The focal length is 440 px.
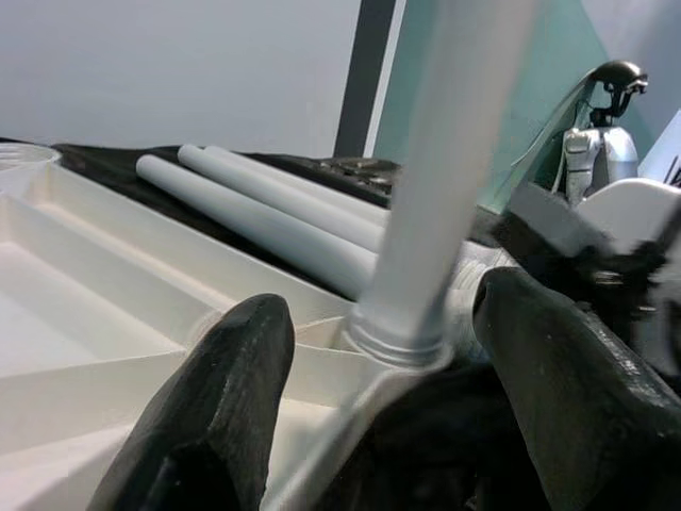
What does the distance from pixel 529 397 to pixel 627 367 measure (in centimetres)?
1.9

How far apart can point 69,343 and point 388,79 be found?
732 mm

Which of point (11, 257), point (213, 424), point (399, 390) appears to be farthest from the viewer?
point (11, 257)

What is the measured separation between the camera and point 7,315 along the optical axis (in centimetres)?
20.7

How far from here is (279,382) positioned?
89 millimetres

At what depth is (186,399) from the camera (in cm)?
6.1

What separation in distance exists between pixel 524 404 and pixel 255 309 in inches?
2.16

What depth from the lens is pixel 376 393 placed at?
0.16m

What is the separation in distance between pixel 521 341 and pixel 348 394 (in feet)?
0.33

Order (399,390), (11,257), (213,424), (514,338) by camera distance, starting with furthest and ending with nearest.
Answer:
(11,257) → (399,390) → (514,338) → (213,424)

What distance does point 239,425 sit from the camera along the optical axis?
2.50 inches

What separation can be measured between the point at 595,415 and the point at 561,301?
0.074 feet

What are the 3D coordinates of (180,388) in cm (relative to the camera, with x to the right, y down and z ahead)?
(-2.4, 2.0, 6.3)

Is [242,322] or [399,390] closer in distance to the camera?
[242,322]

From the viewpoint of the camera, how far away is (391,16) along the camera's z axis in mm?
761

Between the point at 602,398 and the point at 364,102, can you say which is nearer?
the point at 602,398

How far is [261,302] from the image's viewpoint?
0.09 metres

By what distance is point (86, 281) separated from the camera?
24.5 cm

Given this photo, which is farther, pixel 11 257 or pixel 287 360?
pixel 11 257

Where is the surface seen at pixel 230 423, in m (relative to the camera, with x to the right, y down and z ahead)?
(-0.016, 0.024, 0.061)

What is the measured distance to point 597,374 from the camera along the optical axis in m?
0.06

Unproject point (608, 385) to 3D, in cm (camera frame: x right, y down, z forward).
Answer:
(3.7, 1.9, 6.1)

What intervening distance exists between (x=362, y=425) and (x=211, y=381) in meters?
0.10
